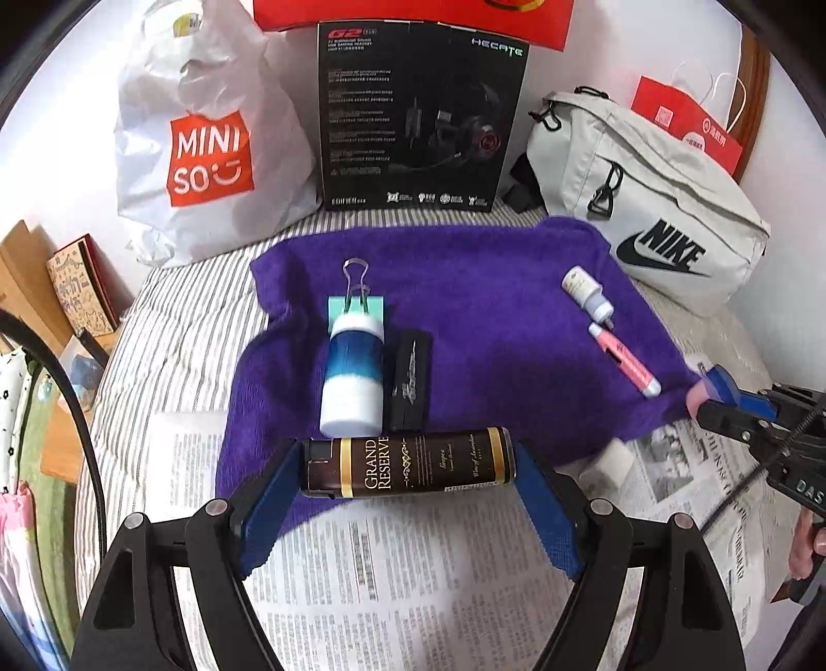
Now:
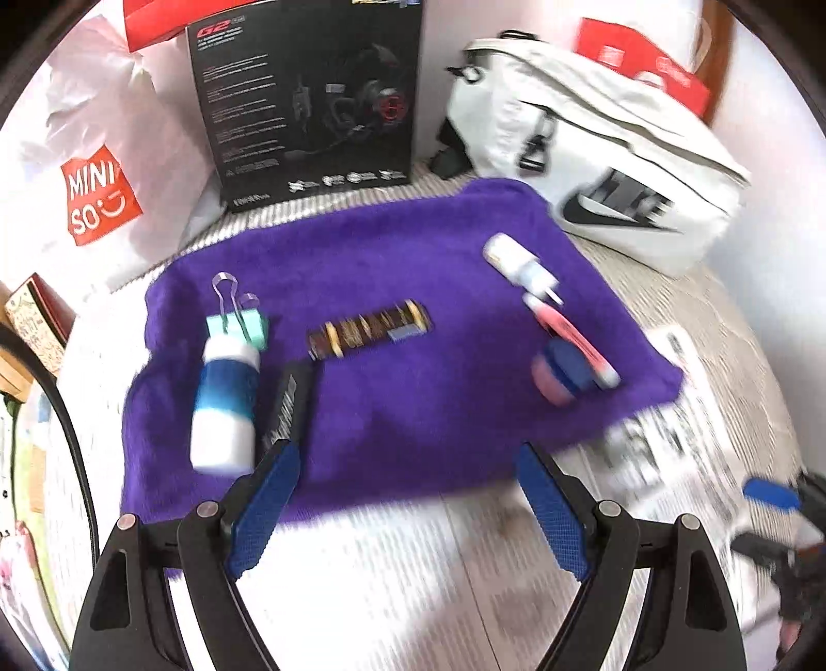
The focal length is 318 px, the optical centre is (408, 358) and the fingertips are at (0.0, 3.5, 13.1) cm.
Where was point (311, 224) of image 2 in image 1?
[423, 232]
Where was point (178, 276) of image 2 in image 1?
[291, 255]
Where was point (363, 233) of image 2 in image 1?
[463, 247]
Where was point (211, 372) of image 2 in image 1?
[348, 341]
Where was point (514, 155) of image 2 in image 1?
[585, 199]
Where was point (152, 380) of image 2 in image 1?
[272, 342]
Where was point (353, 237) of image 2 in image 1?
[455, 250]
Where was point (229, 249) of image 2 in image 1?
[341, 239]
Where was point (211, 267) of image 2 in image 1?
[322, 252]
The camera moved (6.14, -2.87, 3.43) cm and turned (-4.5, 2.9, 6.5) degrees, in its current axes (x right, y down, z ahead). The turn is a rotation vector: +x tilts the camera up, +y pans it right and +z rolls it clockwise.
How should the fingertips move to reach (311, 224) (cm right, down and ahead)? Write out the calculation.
In image 1: (423, 232)
Lens distortion: too large to triangulate
Depth by eye: about 22.7 cm
Right of the camera: about -7.7 cm
Down from the camera: about -10.6 cm
From the fingertips = (right, down, depth) - fingertips = (-7.7, -10.6, 22.7) - (0.0, 3.5, 13.1) = (-7.7, -14.1, 9.6) cm
Would the fingertips close on that exact spot? no
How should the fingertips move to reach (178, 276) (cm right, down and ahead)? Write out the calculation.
In image 1: (291, 255)
Lens distortion: too large to triangulate
Depth by eye: about 19.9 cm
Right of the camera: about -18.4 cm
Down from the camera: about -6.6 cm
From the fingertips = (right, down, depth) - fingertips = (-18.4, -6.6, 19.9) - (0.0, 3.5, 13.1) = (-18.4, -10.1, 6.8) cm
Would the fingertips close on that exact spot? no
